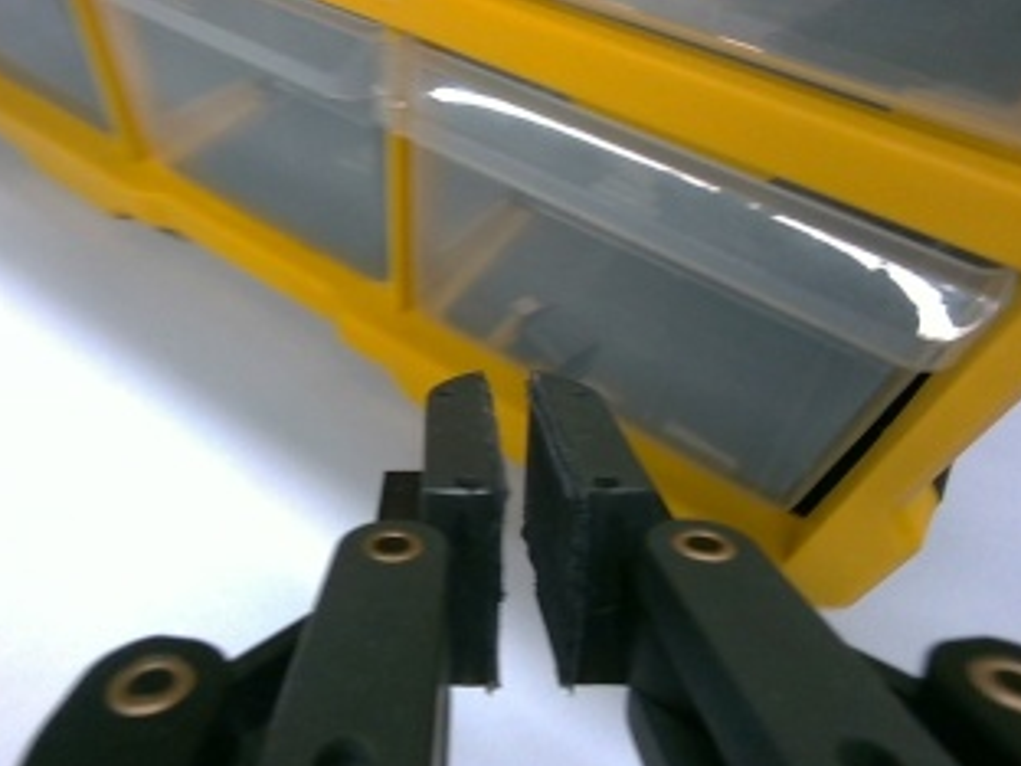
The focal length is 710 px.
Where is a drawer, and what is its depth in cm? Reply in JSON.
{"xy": [639, 266], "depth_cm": 14.3}
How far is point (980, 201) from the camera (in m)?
0.098
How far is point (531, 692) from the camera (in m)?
0.165
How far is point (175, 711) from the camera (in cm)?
5.4
